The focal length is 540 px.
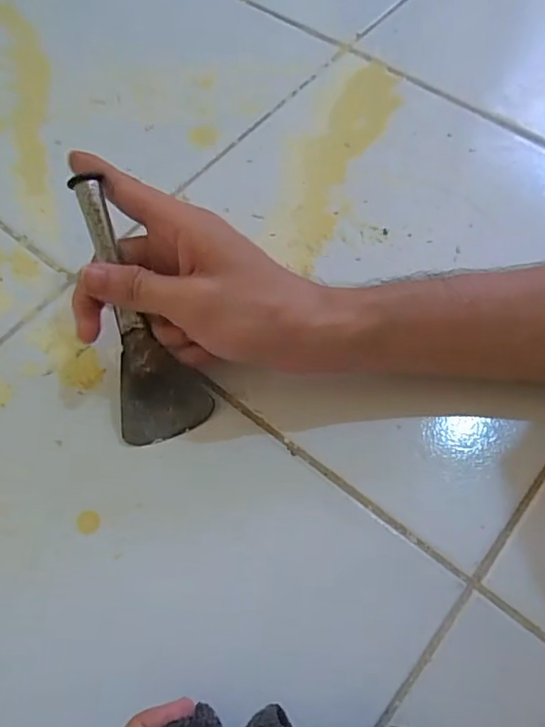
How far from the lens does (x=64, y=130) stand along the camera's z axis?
0.419m

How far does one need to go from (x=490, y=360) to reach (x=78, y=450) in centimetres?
22.8

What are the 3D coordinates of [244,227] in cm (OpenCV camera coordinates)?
(-1.9, -9.1, 37.4)

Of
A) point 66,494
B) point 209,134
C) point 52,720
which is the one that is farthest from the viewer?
point 209,134

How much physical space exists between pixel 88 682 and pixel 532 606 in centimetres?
21.9

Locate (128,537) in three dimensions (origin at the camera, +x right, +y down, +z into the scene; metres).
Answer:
(-0.076, 0.092, 0.280)

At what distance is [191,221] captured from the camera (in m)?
0.276

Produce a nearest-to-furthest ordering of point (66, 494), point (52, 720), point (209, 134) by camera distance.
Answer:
point (52, 720) < point (66, 494) < point (209, 134)

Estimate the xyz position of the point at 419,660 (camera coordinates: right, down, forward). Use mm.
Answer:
(69, 140, 247)

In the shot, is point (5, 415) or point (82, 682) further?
point (5, 415)

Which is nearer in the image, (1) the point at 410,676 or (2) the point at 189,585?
(1) the point at 410,676

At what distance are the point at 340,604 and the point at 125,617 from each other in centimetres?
10.8

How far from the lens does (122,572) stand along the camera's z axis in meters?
0.273

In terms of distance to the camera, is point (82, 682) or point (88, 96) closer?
point (82, 682)

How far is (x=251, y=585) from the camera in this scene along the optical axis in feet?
0.892

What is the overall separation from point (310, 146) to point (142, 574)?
1.034 ft

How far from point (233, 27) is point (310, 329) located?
37.6 cm

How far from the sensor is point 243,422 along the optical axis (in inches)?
12.05

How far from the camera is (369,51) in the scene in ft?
1.509

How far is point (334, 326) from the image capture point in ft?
0.863

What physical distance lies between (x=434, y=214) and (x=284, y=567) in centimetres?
25.2

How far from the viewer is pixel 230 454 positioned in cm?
29.9

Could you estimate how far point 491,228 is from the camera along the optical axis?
0.371 meters
